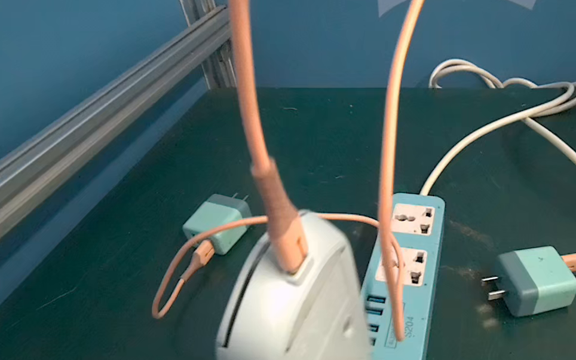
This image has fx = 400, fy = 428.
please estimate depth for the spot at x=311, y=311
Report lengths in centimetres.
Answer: 12
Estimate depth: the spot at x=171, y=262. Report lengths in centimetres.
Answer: 37
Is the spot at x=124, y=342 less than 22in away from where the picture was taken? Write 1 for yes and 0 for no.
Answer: 1
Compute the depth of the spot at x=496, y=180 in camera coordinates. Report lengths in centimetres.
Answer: 36
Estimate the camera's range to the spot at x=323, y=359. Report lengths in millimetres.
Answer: 124
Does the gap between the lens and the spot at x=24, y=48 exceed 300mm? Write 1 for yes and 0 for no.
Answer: 1
